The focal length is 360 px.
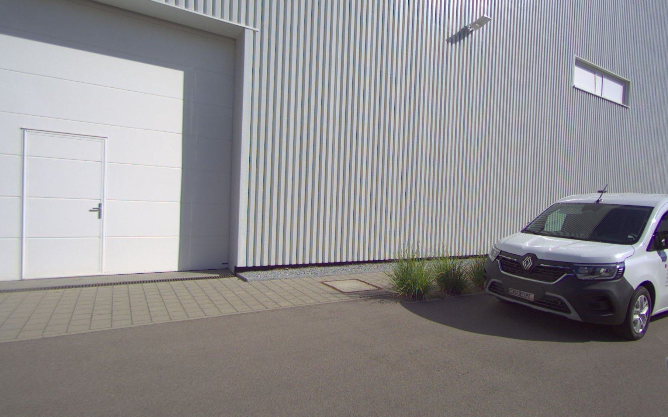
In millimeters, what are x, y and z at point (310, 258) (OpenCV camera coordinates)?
(-489, 986, 7468)

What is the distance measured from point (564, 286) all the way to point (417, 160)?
5209mm

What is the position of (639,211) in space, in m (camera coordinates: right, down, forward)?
(3.98, 0.04, 4.76)

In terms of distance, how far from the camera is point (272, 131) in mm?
6966

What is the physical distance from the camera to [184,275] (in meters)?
6.37

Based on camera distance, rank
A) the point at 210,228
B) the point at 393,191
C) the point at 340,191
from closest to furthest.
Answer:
the point at 210,228 → the point at 340,191 → the point at 393,191

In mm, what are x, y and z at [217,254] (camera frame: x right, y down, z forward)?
(-2310, 879, 7146)

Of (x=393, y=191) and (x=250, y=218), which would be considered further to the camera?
(x=393, y=191)

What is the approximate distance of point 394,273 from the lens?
580 centimetres

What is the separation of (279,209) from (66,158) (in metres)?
3.58

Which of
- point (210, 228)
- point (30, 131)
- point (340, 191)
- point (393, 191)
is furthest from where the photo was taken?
point (393, 191)

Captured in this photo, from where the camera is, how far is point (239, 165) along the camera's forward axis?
667 centimetres

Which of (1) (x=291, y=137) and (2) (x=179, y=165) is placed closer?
(2) (x=179, y=165)

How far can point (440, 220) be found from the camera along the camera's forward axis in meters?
9.46

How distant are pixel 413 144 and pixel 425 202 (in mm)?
1446

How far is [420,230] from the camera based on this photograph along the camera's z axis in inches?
359

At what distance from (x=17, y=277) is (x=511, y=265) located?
7312 mm

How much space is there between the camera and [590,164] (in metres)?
13.5

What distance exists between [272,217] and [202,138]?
197 centimetres

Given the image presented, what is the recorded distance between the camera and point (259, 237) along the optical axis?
22.7ft

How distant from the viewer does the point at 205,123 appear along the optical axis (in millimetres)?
7003

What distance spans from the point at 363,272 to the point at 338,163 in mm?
2280
